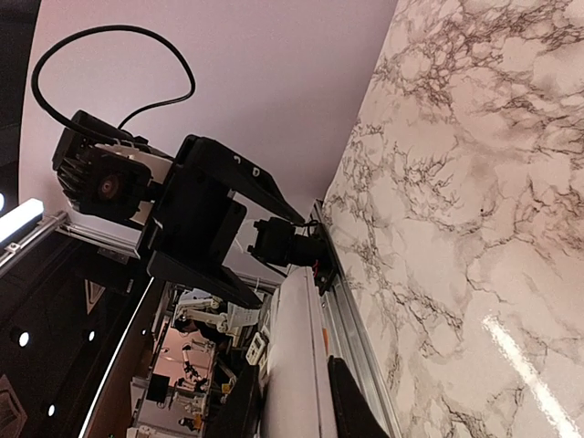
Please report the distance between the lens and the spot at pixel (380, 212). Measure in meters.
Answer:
0.446 meters.
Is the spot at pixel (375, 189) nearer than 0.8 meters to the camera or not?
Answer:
Yep.
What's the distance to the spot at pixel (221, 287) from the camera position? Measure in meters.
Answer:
0.183 meters.
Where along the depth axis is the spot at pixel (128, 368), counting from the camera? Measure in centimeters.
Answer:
387.9 centimeters.
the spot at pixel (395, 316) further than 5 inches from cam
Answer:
Yep.
